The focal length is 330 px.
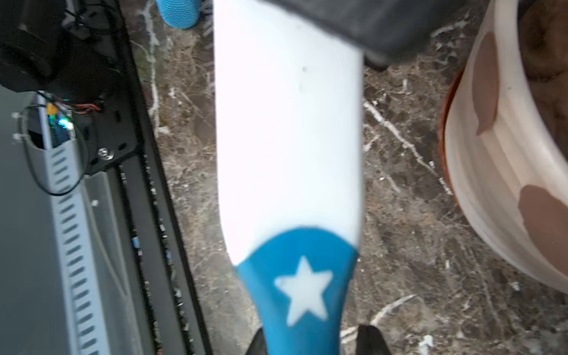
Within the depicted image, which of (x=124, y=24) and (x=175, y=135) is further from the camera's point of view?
(x=124, y=24)

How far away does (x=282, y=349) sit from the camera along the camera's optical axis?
0.230 ft

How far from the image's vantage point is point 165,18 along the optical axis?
371 mm

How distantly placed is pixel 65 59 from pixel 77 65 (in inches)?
0.50

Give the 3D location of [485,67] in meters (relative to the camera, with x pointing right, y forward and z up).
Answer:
(0.090, 0.138, 0.046)

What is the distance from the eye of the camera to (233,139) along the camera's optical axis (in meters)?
0.069

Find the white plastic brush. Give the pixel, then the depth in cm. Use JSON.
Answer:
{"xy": [286, 131], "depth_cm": 6.8}

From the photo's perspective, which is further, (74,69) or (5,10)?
(74,69)

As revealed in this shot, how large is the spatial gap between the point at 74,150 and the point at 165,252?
0.524 feet

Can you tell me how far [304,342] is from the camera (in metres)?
0.070

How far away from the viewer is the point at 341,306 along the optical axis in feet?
0.232

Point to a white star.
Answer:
(304, 291)

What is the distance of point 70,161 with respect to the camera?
1.295ft

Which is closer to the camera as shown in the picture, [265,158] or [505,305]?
[265,158]

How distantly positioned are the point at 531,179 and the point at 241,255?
120mm

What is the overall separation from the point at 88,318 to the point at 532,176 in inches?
15.28

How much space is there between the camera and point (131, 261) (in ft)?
1.157

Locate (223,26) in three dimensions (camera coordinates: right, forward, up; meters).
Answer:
(-0.012, 0.067, 0.029)

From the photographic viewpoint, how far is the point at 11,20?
10.73 inches

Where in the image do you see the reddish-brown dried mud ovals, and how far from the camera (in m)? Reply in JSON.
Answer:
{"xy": [556, 235], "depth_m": 0.125}
